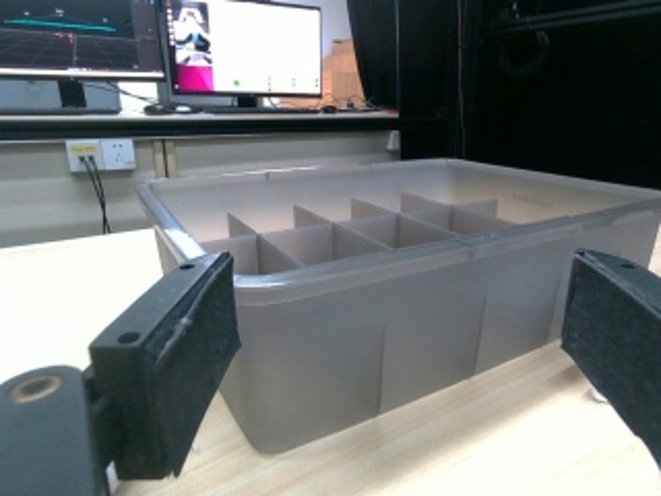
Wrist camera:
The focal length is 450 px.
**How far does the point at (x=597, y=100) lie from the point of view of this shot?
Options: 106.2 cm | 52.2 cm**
106.2 cm

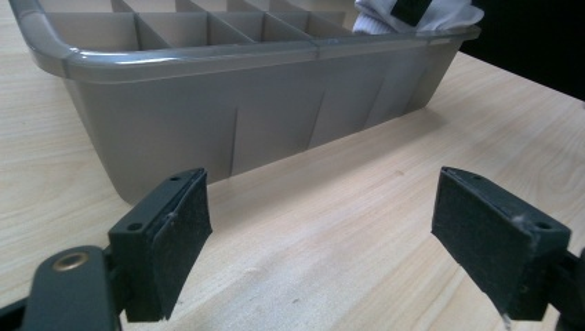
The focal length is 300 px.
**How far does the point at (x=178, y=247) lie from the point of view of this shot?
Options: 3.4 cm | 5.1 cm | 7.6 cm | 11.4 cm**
7.6 cm

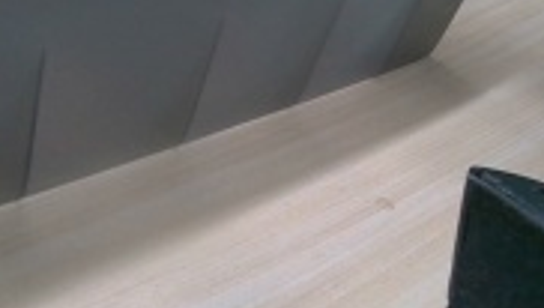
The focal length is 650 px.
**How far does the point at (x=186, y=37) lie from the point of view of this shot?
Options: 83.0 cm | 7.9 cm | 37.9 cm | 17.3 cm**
17.3 cm

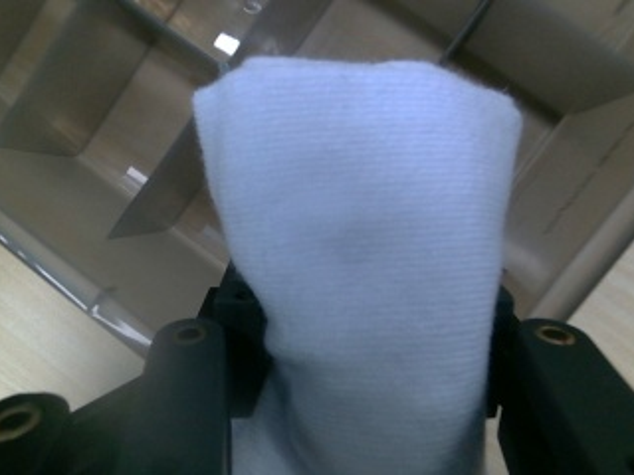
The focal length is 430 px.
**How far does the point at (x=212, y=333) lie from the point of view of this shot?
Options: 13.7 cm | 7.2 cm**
7.2 cm

